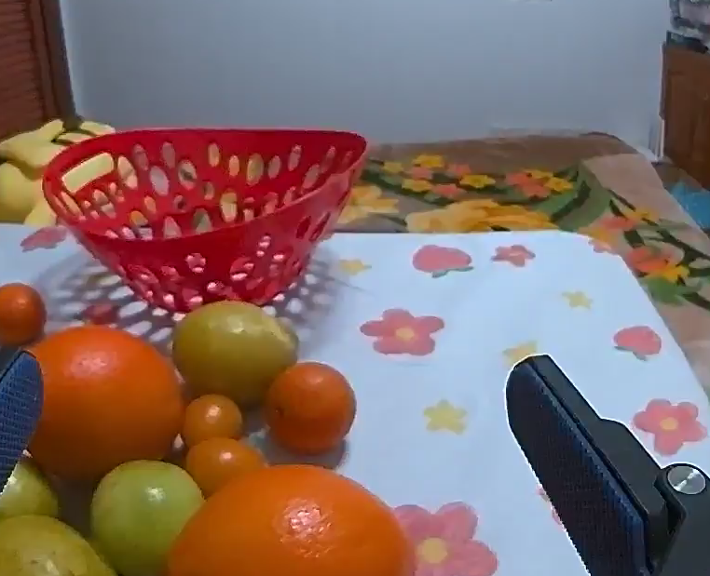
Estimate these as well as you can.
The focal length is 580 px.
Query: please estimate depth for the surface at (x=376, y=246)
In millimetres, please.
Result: 487 mm.
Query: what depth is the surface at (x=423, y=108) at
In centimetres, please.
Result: 217.1 cm.
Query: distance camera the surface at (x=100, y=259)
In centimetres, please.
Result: 34.4 cm.
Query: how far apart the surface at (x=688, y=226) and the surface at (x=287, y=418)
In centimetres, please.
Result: 113.2 cm.
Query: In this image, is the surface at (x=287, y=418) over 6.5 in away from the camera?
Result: Yes.
